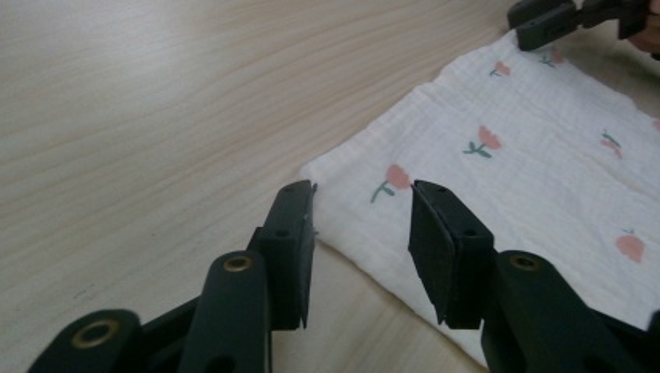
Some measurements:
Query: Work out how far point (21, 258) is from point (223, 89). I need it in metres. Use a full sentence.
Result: In the real scene, point (21, 258) and point (223, 89) are separated by 0.112 meters, point to point.
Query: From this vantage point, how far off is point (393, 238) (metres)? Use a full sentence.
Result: From the lens, point (393, 238) is about 0.158 meters away.
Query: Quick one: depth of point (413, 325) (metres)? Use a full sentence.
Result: In camera coordinates, point (413, 325) has a depth of 0.139 meters.
